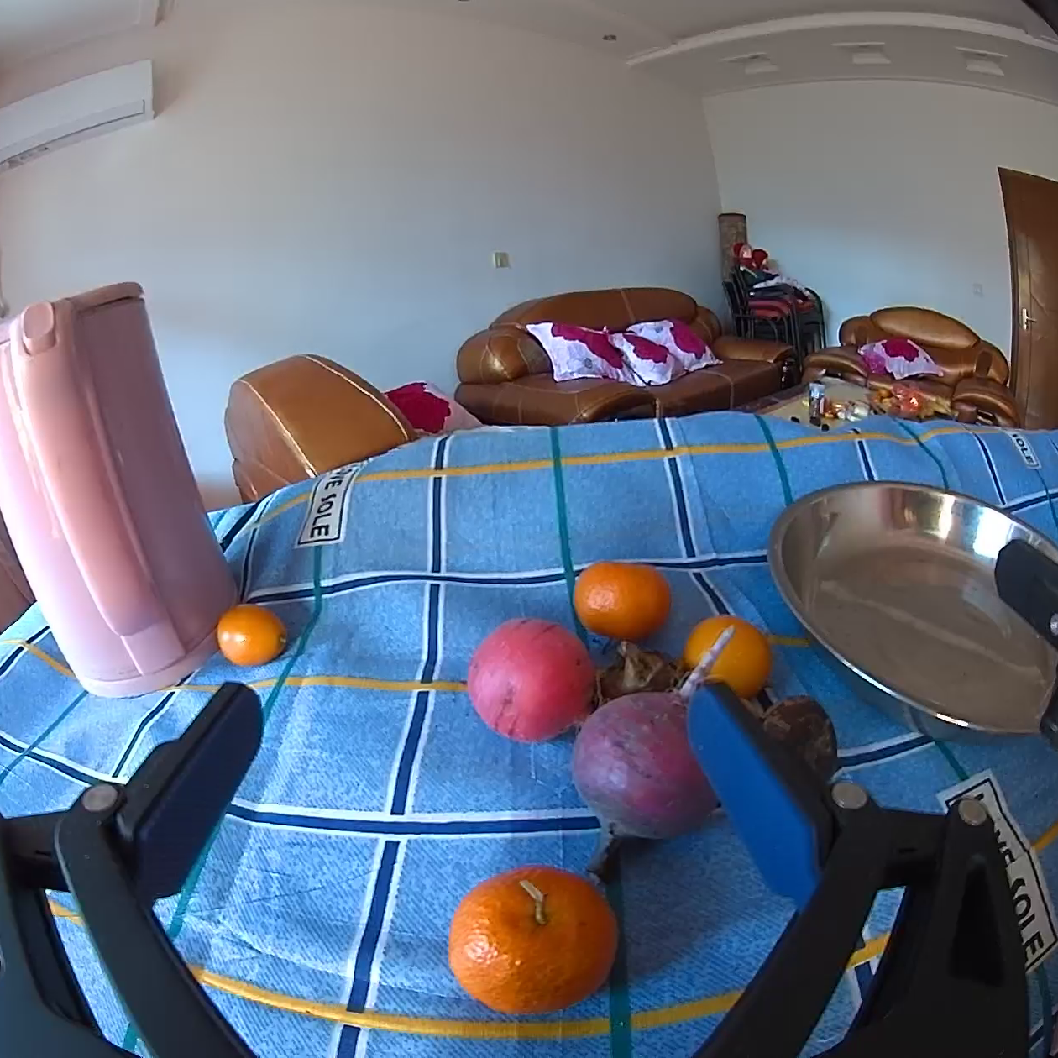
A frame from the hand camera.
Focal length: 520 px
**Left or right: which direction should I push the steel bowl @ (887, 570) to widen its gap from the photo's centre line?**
right

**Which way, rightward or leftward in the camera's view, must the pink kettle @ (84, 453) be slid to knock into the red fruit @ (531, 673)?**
rightward

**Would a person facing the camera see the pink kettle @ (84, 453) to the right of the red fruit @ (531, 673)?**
yes

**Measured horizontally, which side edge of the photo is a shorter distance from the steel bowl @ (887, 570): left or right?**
right

